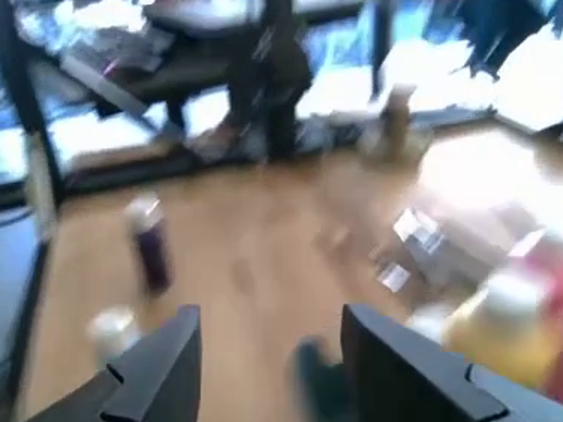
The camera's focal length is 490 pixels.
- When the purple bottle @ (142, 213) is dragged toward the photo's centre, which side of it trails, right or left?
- Left.
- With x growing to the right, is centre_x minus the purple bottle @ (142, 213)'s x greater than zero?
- Yes.
